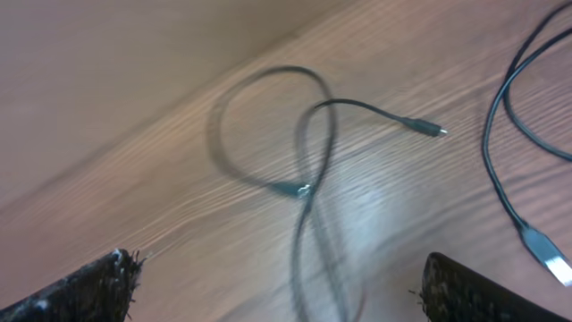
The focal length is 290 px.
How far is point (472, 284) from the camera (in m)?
0.07
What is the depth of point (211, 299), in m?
0.31
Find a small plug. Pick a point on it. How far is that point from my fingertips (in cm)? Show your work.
Where the fingertips would meet: at (282, 266), depth ~ 9.5 cm
Small plug: at (417, 124), depth ~ 28.7 cm
Forward = object depth - fingertip depth = 28.7 - 9.5 = 19.2 cm
Right of the fingertips ~ 13.4 cm
Down from the fingertips ~ -6.9 cm
Straight-line distance = sqrt(forward**2 + right**2 + down**2) = sqrt(19.2**2 + 13.4**2 + (-6.9)**2) = 24.4 cm
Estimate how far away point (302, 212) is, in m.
0.30
